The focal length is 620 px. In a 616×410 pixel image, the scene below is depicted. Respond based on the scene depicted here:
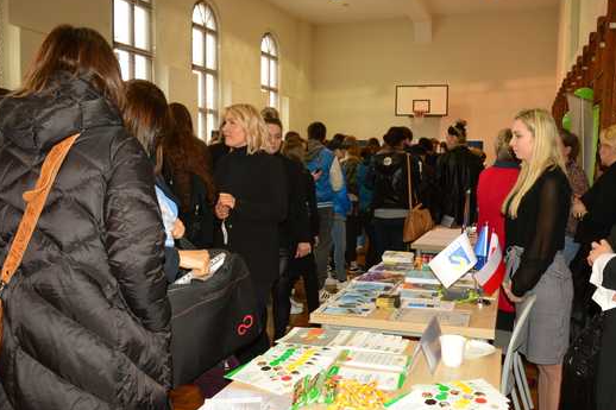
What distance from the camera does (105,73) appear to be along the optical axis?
60.6 inches

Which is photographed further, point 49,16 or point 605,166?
point 49,16

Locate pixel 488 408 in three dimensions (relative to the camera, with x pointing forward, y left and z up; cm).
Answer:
(154, -45, -51)

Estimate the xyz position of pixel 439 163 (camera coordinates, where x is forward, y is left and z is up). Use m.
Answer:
(6.71, -1.44, 0.46)

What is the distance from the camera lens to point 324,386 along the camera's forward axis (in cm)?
163

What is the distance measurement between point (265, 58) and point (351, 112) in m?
3.00

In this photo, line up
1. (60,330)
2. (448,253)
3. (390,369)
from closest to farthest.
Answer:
1. (60,330)
2. (390,369)
3. (448,253)

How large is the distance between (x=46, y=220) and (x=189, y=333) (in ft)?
1.70

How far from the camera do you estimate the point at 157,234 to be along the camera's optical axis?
4.74 feet

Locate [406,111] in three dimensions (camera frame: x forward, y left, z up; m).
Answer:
(14.62, -2.34, 2.24)

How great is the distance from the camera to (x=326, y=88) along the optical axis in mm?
15671

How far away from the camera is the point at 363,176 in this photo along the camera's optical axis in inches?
257

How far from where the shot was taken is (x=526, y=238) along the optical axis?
259 cm

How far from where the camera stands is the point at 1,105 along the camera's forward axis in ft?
4.89

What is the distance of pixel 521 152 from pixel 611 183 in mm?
1016

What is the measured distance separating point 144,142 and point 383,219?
12.3 ft

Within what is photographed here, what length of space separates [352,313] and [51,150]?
1.41 meters

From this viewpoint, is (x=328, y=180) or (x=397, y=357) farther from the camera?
(x=328, y=180)

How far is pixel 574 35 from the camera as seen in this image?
311 inches

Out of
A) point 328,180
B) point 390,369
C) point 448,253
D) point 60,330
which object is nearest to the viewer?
point 60,330

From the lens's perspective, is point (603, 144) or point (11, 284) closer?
point (11, 284)

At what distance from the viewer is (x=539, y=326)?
101 inches

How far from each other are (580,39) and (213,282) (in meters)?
6.51
